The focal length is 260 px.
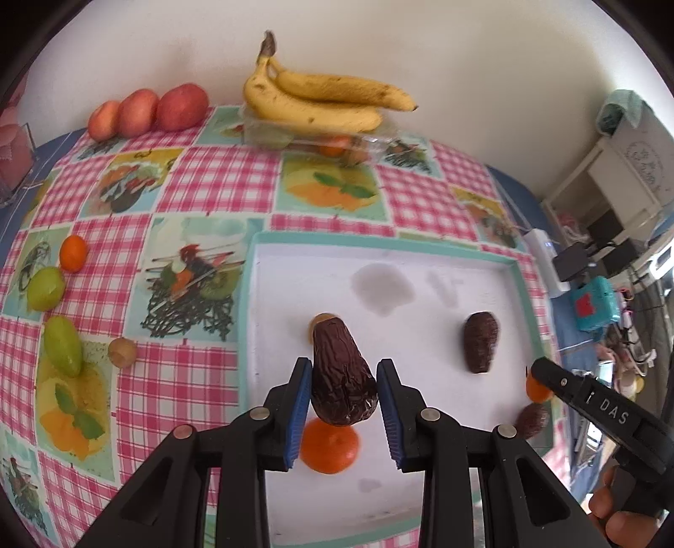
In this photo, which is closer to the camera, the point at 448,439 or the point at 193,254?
the point at 448,439

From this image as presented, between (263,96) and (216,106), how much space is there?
0.596ft

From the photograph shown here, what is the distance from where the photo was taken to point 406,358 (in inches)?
7.96

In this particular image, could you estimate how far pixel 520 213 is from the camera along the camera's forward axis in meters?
0.364

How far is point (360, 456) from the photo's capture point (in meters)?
0.162

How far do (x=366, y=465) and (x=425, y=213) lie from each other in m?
0.262

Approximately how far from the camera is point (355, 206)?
0.253 metres

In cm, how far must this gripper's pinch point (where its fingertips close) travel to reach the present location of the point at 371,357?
7.0

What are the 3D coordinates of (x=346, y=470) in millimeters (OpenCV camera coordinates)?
(4, 124, 155)

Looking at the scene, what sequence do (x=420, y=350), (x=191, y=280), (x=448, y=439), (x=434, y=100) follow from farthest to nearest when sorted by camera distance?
(x=434, y=100) > (x=420, y=350) > (x=191, y=280) > (x=448, y=439)

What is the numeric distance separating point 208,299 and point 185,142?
23.6 centimetres

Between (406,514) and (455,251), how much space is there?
0.795 feet

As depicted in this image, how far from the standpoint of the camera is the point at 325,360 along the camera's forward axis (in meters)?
0.114

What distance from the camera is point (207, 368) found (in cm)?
16.3

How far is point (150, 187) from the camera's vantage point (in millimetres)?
203

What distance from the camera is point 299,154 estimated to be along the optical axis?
0.908ft

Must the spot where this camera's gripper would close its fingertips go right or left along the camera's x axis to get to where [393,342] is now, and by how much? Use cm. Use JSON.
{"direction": "right", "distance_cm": 4.2}

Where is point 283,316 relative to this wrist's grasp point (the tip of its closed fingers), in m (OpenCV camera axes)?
(-0.043, -0.020, 0.060)

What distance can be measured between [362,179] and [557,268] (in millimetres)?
322

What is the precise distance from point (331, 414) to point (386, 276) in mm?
147

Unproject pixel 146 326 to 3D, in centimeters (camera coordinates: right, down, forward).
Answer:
(-15.2, 2.3, 16.0)

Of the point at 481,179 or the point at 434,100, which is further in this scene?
the point at 481,179

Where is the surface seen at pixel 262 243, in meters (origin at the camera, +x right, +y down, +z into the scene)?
(-0.061, -0.041, 0.191)

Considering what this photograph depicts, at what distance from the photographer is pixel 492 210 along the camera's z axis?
0.348 m

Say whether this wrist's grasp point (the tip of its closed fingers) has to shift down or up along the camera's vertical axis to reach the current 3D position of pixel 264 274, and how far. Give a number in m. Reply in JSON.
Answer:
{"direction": "up", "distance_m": 0.052}

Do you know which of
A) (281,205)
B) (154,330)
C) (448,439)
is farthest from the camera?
(281,205)
